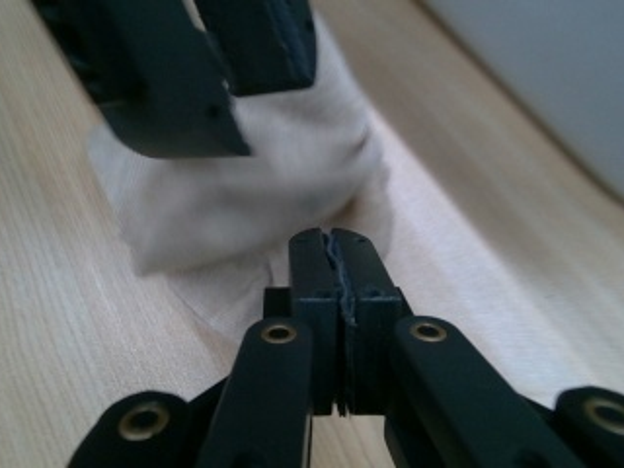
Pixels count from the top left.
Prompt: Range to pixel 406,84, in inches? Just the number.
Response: 6.5

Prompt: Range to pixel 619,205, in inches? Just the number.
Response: 5.8

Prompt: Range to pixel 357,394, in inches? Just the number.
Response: 2.6

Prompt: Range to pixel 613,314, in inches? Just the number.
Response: 5.3

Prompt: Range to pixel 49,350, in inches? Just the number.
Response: 4.9

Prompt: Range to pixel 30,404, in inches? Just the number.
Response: 4.7

